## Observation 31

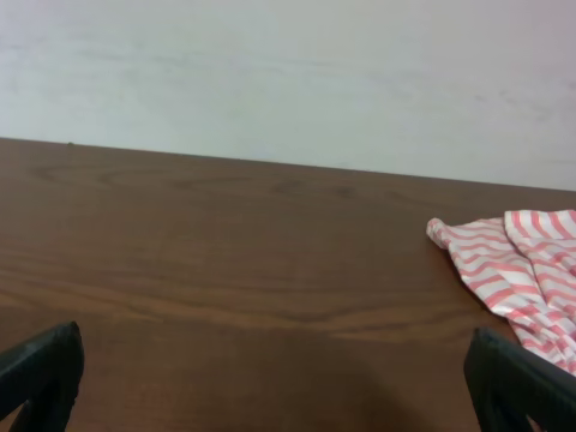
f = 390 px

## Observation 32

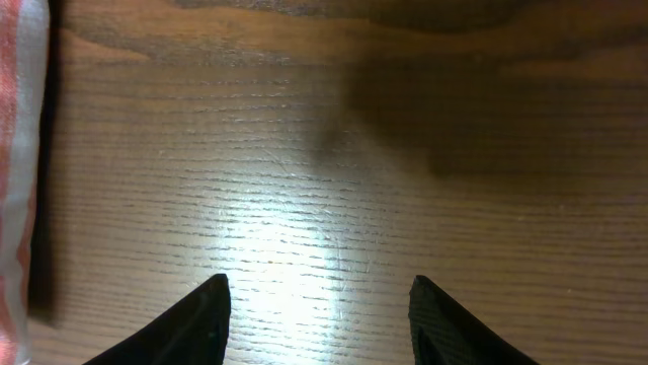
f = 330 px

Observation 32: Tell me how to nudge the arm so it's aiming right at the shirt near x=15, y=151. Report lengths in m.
0.142 m left; 0.021 m up
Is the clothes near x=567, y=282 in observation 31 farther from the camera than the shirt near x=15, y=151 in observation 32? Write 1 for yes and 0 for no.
1
